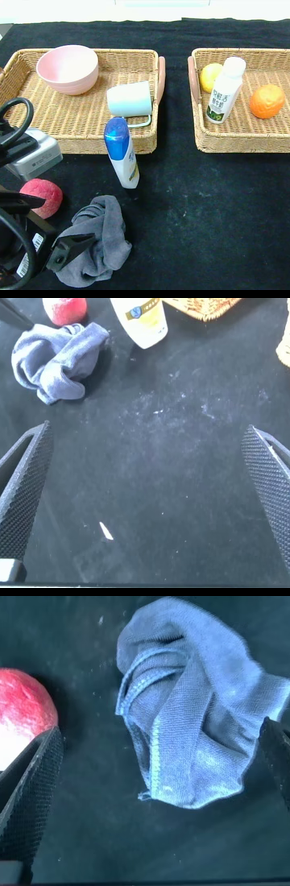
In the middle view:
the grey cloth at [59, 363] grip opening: 11.0 centimetres
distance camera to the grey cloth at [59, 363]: 33.3 centimetres
